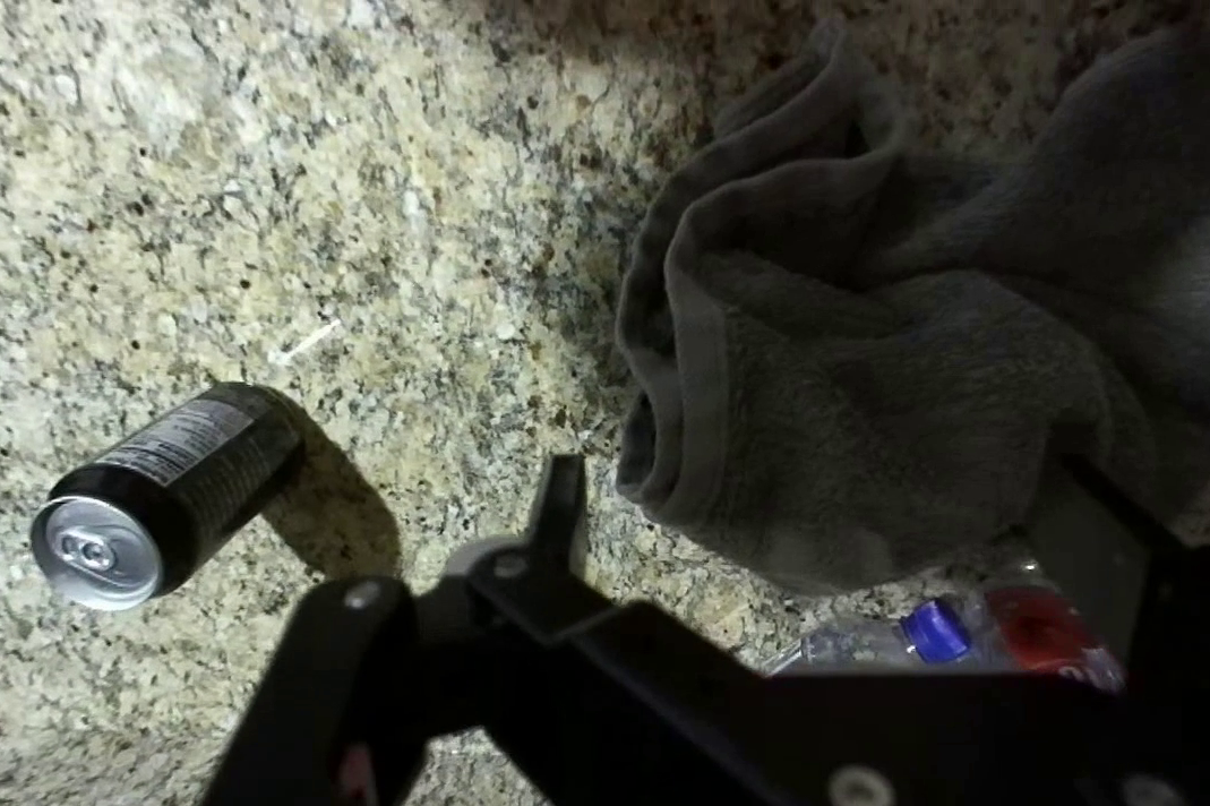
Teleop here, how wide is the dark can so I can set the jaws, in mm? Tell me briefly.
The dark can is roughly 64 millimetres across.
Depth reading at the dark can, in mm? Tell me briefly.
The dark can appears at a camera distance of 343 millimetres.
